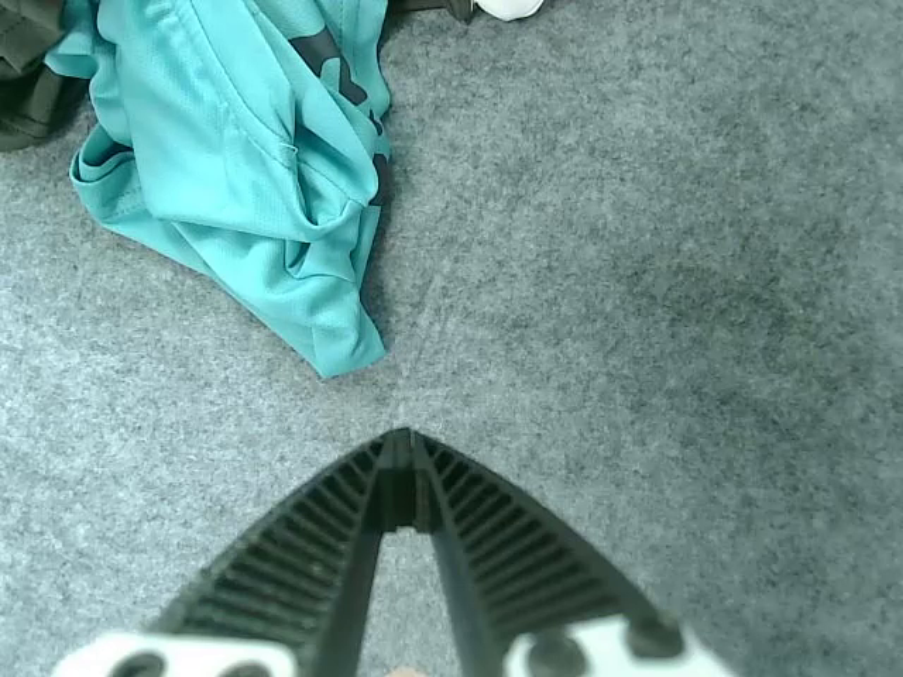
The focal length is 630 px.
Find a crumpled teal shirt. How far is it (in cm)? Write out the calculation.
Pixel: (240, 171)
Endpoints: (76, 188), (378, 188)
Size in pixels = 378 - 76 = 302 px
True size ≈ 12.0 cm
Distance = focal length · true size / size in pixels = 630 · 12.0 / 302 = 25.0 cm
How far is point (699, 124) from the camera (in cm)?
26.6
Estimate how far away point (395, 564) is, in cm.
26.9
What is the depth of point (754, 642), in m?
0.267
